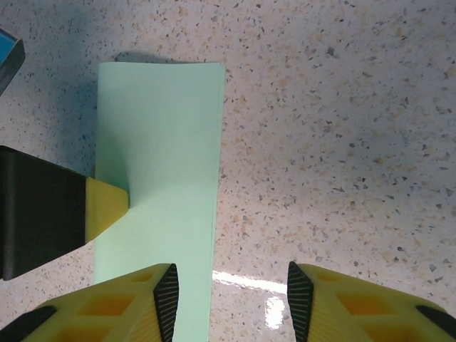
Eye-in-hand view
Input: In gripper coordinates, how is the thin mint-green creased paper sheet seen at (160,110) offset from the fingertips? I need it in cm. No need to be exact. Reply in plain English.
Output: The arm brings its fingertips to the thin mint-green creased paper sheet by translating the gripper 5 centimetres to the left, 3 centimetres up and 12 centimetres forward.
